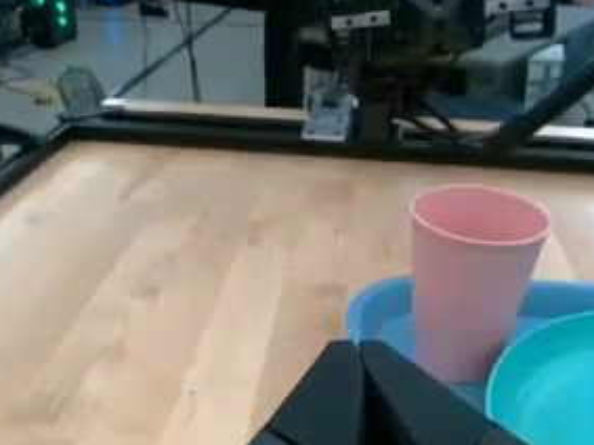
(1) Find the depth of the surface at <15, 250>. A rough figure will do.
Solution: The camera is 59 cm from the surface at <15, 250>.
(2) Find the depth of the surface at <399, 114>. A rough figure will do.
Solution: The camera is 81 cm from the surface at <399, 114>.
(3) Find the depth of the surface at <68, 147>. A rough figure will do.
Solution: The camera is 82 cm from the surface at <68, 147>.
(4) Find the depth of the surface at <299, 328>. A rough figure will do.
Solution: The camera is 49 cm from the surface at <299, 328>.
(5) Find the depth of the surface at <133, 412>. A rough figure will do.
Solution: The camera is 41 cm from the surface at <133, 412>.
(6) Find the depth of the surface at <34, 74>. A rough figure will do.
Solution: The camera is 440 cm from the surface at <34, 74>.
